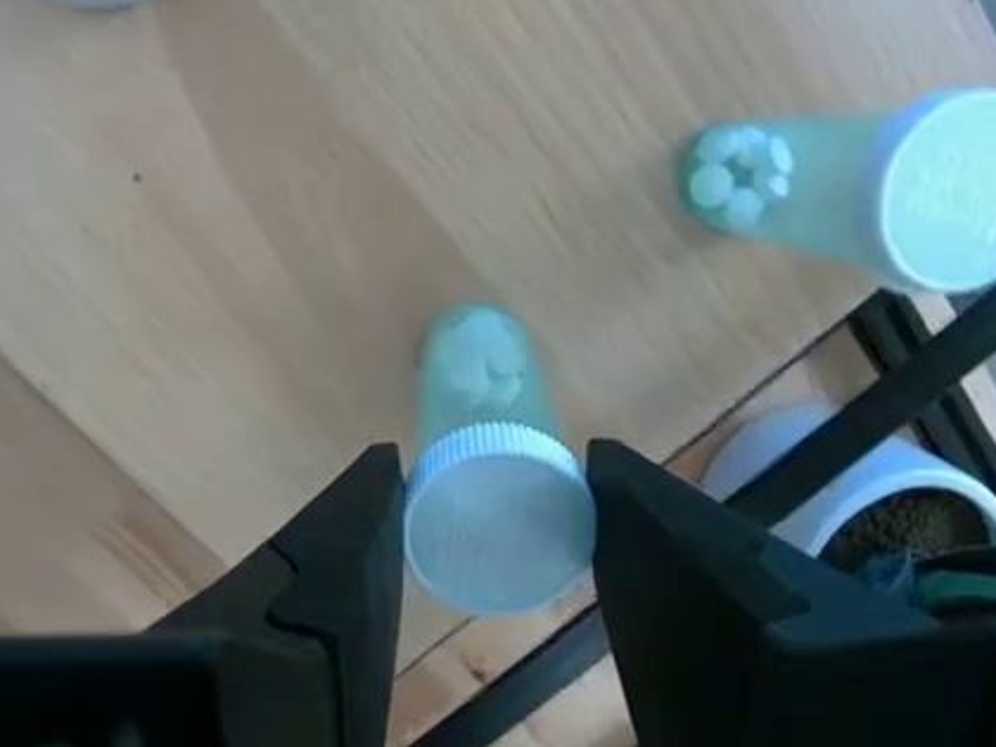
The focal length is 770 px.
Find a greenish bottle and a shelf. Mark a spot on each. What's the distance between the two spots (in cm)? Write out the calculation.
Greenish bottle: pixel (484, 461), depth ≈ 9.4 cm
Shelf: pixel (202, 226), depth ≈ 14.7 cm
Difference across the image ≈ 6.2 cm
Depth difference = 14.7 − 9.4 = 5.3 cm
Distance = √(difference across the image² + depth difference²) = √(6.2² + 5.3²) = 8.2 cm
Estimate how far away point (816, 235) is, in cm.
12.1
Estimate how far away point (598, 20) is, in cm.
15.2
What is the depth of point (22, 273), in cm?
14.4
